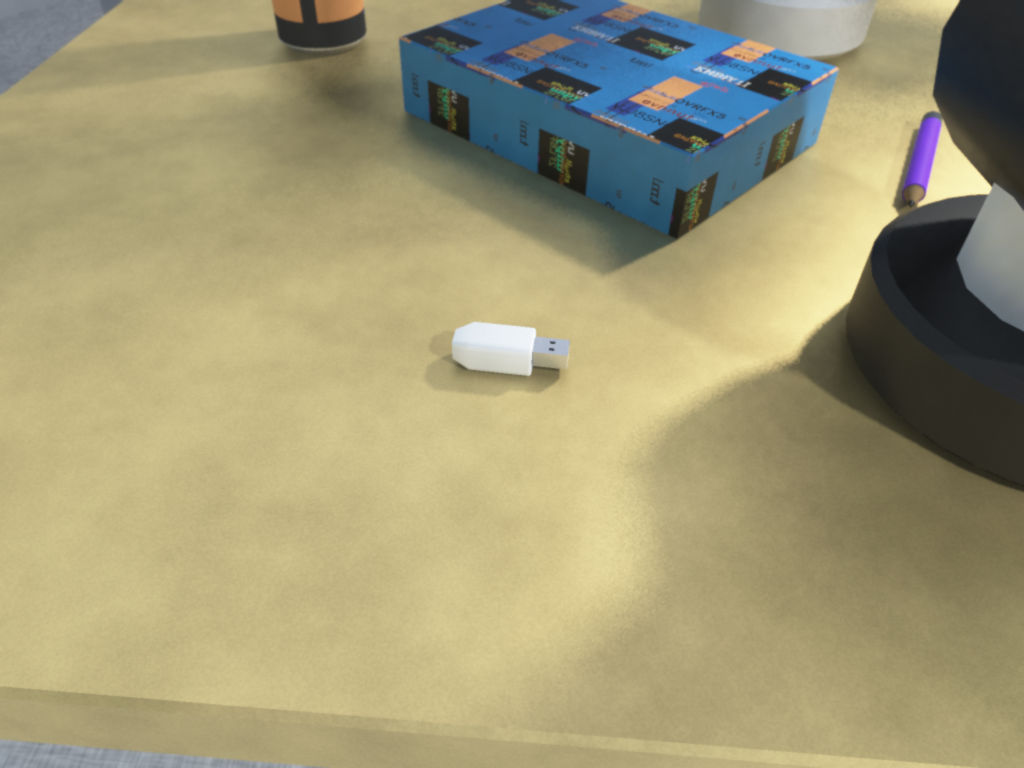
[request] Longest visible extent of the plug? In cm, please.
[reply] 3.9 centimetres
[request] How wide does the hand have to open to take the plug? In cm, please.
[reply] 1.6 centimetres
[request] Out of the box and the plug, which is closer in?
[reply] The plug
